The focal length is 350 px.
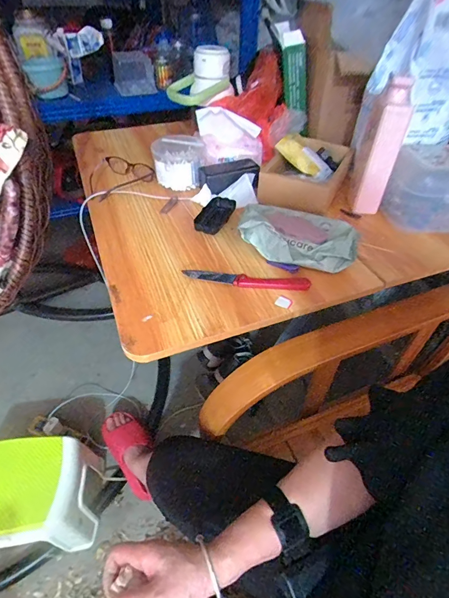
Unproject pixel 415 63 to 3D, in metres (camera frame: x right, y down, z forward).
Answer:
(0.349, -0.432, 0.640)

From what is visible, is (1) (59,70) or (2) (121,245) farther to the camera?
(1) (59,70)

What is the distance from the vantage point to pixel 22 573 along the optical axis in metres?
0.812

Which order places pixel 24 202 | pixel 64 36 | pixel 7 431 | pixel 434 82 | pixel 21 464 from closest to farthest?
1. pixel 24 202
2. pixel 434 82
3. pixel 21 464
4. pixel 7 431
5. pixel 64 36

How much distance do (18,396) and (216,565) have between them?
3.494ft

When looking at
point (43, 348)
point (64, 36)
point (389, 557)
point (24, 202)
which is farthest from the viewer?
point (64, 36)

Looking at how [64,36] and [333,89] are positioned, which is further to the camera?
[64,36]

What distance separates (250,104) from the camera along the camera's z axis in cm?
85.8

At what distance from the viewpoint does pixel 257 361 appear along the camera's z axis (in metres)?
0.625

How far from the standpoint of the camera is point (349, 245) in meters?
0.593

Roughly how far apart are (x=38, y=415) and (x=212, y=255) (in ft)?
2.687

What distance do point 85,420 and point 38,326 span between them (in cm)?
47.4

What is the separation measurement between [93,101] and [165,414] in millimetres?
1467

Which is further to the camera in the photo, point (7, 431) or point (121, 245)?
point (7, 431)

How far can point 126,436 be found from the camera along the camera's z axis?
3.104ft

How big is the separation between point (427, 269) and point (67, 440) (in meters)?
0.858

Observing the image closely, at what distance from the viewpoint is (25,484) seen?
779 mm

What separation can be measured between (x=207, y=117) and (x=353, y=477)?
0.791 m

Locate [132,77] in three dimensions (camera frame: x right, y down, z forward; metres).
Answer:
(-0.394, -0.944, 1.490)

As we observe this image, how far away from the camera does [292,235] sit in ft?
1.974

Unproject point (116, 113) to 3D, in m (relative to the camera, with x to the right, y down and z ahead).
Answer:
(-0.516, -0.882, 1.663)

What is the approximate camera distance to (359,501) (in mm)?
392

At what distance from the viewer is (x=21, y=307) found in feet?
4.497
